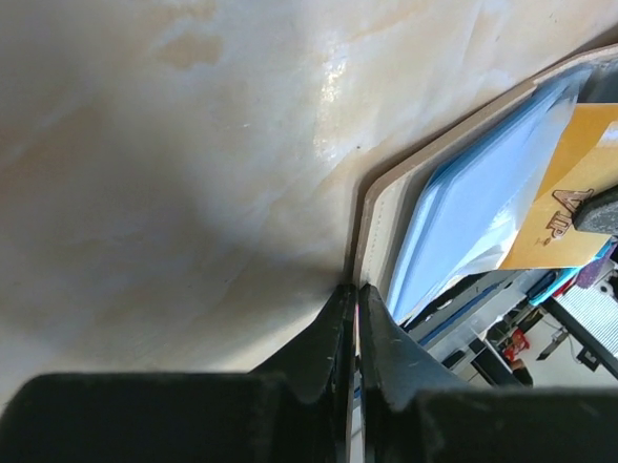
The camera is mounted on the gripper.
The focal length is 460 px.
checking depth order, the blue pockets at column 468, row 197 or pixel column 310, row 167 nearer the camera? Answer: pixel column 310, row 167
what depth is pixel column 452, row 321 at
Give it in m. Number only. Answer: 0.406
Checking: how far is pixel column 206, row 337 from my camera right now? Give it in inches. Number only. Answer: 4.3
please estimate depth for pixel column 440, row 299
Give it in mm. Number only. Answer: 309
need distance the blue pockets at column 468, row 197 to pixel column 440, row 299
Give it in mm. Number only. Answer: 202
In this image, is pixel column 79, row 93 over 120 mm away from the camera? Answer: No.
